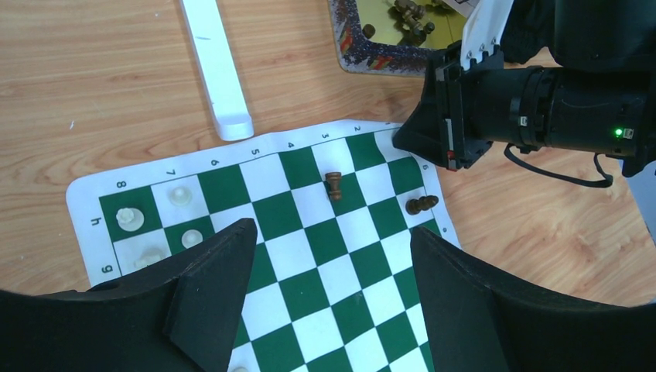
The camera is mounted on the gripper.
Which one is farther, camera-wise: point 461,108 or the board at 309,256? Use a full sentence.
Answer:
Between the board at 309,256 and point 461,108, the one that lies farther from the camera is the board at 309,256.
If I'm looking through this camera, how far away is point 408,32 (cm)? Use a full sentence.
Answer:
Point 408,32 sits 41.0 cm from the camera.
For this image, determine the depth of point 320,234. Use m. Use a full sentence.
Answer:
The camera is separated from point 320,234 by 0.317 m.
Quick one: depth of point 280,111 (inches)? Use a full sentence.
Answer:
Along the camera's viewing axis, point 280,111 is 13.0 in out.
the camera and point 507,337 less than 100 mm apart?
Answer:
yes
